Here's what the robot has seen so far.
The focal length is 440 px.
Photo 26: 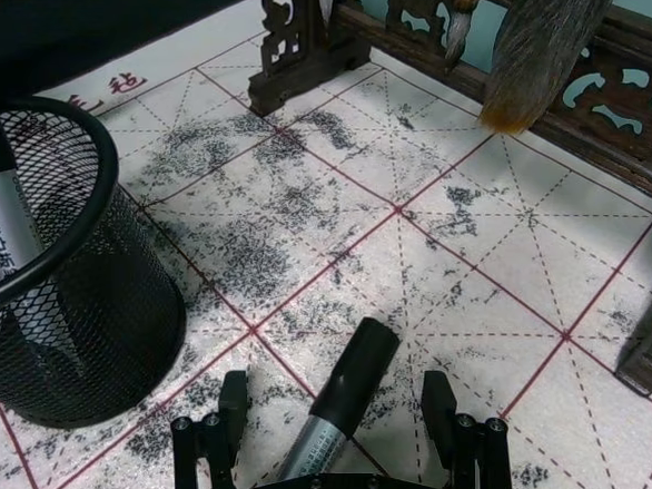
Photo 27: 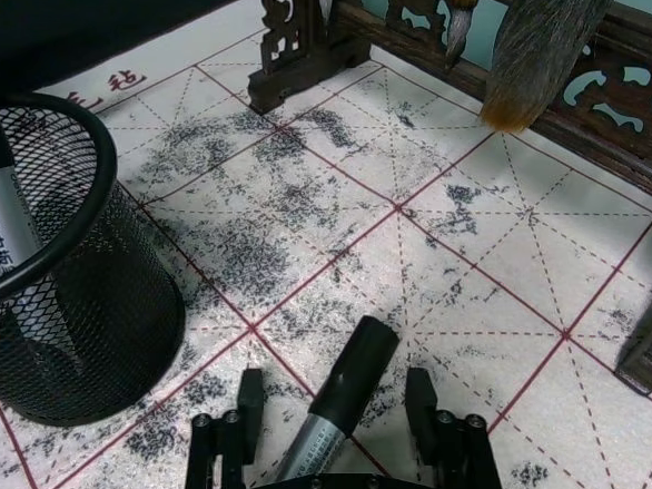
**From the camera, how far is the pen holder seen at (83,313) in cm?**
Roughly 13.2 cm

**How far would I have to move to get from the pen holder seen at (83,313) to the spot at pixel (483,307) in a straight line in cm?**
Roughly 16.6 cm

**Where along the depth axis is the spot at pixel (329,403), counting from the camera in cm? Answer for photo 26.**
Roughly 16.5 cm

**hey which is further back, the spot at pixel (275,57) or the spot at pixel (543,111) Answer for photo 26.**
The spot at pixel (275,57)

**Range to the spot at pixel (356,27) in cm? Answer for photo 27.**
Roughly 25.0 cm

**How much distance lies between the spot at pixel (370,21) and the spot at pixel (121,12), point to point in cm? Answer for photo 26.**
Roughly 25.3 cm

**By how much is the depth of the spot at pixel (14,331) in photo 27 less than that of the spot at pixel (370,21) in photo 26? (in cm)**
12.4 cm

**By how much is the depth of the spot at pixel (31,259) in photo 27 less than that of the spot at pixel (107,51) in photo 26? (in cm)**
23.3 cm

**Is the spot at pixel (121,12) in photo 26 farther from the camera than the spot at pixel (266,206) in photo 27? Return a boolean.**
True

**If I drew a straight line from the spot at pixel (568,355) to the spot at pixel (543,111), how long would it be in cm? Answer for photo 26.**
Roughly 10.5 cm

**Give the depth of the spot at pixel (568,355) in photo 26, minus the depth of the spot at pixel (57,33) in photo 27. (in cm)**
-15.8 cm

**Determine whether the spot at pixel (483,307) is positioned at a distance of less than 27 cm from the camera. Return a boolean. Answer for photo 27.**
True

